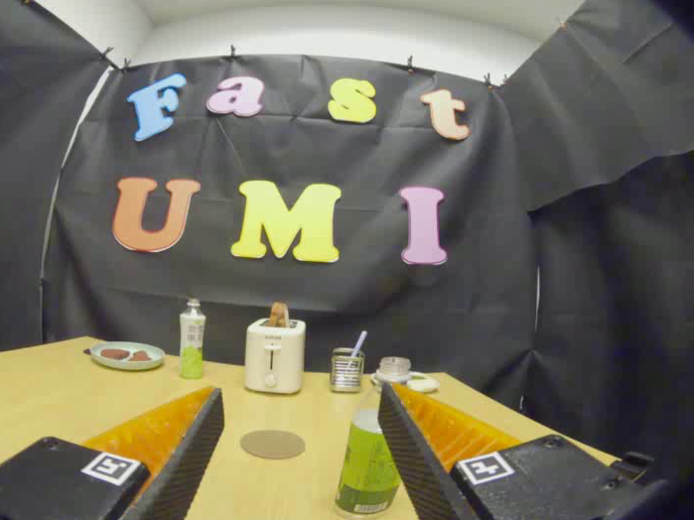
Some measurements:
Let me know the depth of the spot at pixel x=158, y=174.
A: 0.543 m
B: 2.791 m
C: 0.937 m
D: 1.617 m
C: 0.937 m
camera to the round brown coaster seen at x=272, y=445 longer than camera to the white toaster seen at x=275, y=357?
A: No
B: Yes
A: No
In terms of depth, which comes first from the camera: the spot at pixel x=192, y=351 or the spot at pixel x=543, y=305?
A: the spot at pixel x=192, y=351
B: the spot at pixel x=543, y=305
A: the spot at pixel x=192, y=351
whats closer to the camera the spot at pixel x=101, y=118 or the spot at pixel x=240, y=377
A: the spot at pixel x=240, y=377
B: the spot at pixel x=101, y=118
A: the spot at pixel x=240, y=377
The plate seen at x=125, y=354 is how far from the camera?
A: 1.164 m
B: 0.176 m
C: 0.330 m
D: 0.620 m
D: 0.620 m
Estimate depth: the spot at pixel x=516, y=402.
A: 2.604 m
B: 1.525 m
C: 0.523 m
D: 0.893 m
D: 0.893 m
